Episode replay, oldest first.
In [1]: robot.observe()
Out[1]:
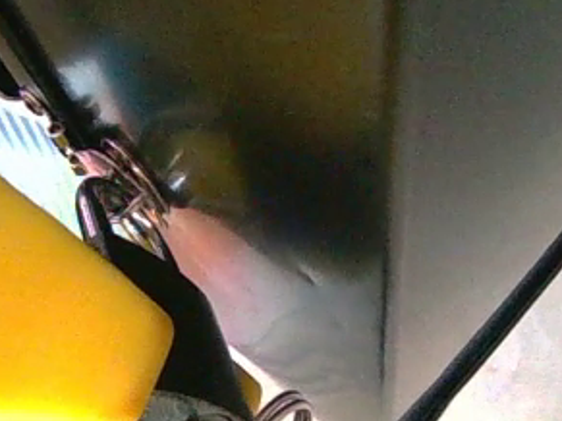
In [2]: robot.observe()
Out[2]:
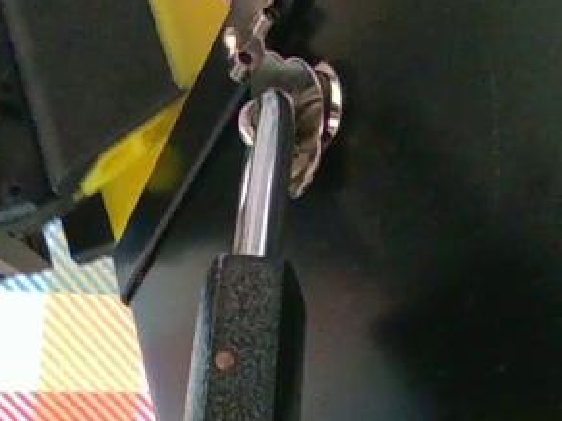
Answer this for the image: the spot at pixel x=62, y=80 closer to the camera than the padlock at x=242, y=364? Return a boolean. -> False
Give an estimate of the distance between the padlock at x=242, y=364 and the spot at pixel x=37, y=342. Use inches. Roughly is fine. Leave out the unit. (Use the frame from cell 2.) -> 22
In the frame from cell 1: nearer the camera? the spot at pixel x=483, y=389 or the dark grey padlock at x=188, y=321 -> dark grey padlock at x=188, y=321
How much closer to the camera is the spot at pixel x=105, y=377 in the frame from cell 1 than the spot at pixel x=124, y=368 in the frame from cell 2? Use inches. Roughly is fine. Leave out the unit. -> 21
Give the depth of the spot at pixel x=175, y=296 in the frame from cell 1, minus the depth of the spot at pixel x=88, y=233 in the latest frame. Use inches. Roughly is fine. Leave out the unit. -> -5
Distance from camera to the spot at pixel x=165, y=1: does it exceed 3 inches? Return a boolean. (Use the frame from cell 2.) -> True
